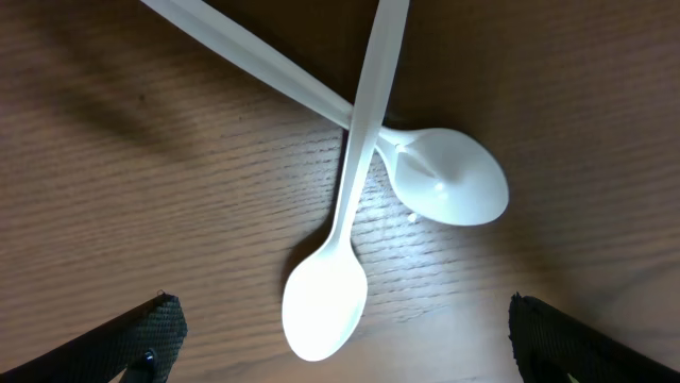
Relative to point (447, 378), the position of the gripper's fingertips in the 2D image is higher.
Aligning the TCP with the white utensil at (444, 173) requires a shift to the right.
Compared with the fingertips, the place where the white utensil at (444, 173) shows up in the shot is higher.
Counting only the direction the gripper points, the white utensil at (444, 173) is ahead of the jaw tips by 2.3 inches.
